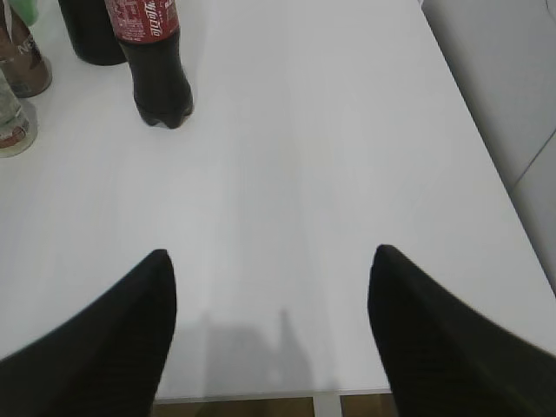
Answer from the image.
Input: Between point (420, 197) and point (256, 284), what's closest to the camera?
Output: Should be point (256, 284).
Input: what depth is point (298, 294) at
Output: It's about 36.1 cm away.
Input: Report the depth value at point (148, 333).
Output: Roughly 9.7 cm.
